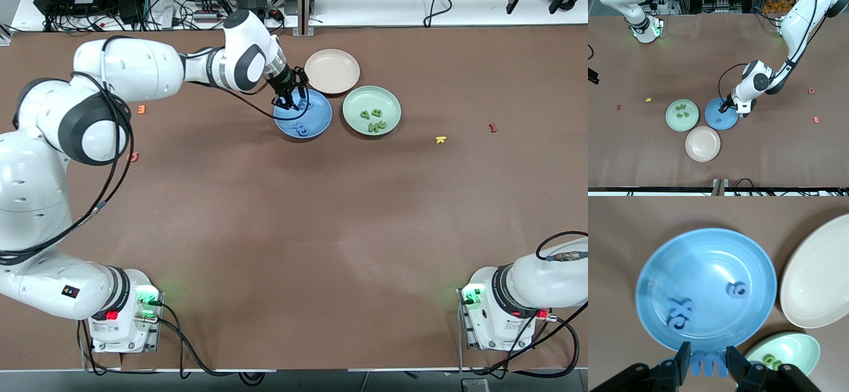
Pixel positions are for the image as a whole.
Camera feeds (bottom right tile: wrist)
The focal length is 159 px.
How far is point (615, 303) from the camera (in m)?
0.216
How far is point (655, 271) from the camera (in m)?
0.193
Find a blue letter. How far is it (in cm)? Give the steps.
Pixel: (709, 362)
Edge pixels: (690, 364), (726, 364)
Size in pixels = 726 - 690 = 36 px
Real size ≈ 3.5 cm
Depth = focal length × real size / size in pixels = 159 × 3.5 / 36 = 15.5 cm
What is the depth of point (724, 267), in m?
0.224
